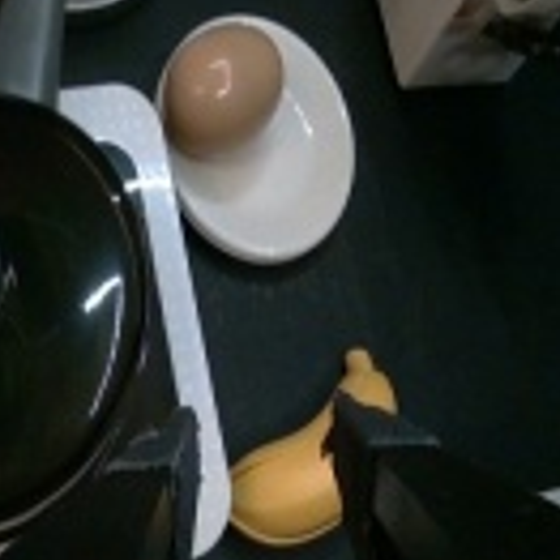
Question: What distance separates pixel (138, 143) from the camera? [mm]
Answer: Approx. 284 mm.

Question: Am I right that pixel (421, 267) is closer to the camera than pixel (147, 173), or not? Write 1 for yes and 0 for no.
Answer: 0

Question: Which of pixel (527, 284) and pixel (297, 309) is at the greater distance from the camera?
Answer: Pixel (527, 284).

